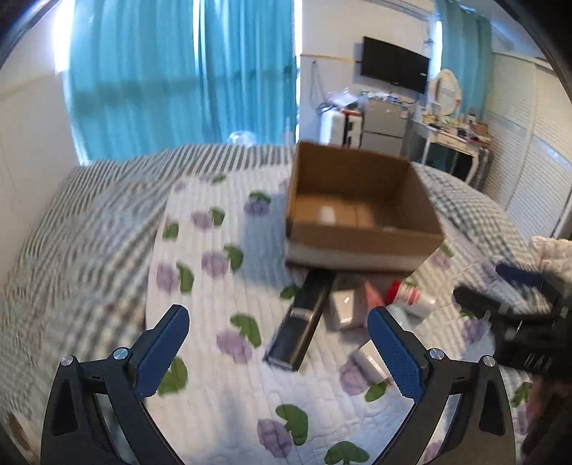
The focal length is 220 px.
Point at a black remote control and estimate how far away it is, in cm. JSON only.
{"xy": [286, 349], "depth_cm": 22.5}
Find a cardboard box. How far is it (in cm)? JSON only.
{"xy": [360, 210], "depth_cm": 39.5}
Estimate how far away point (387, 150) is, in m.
1.628
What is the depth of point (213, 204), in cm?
39.0
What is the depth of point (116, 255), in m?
0.204
